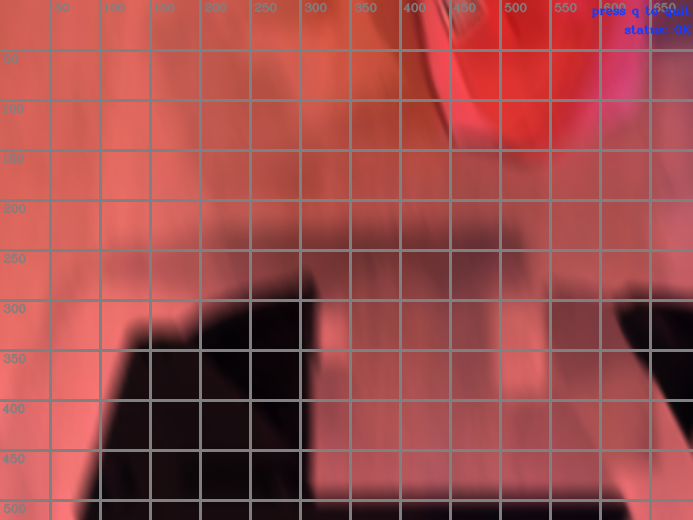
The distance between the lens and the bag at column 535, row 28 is 218mm.
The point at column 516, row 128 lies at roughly 246mm from the camera.
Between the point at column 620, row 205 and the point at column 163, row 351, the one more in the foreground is the point at column 163, row 351.
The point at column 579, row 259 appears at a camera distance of 278mm.
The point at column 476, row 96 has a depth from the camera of 254mm.
